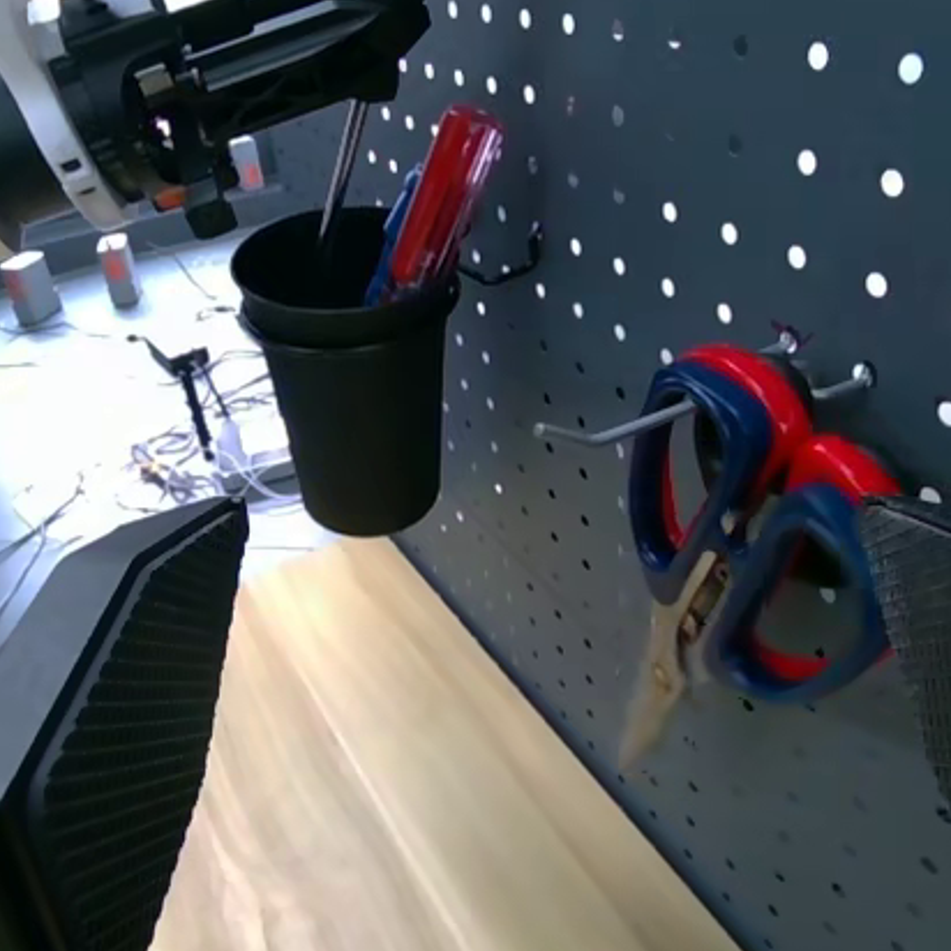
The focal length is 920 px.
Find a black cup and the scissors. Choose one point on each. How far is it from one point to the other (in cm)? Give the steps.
Black cup: pixel (356, 370), depth ≈ 31.1 cm
Scissors: pixel (714, 568), depth ≈ 24.4 cm
Gap in the image plane ≈ 11.8 cm
Depth gap = 31.1 − 24.4 = 6.7 cm
Distance = √(gap in the image plane² + depth gap²) = √(11.8² + 6.7²) = 13.6 cm
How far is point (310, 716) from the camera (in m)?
0.51
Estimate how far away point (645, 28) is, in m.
0.24
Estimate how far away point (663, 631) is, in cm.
28.0
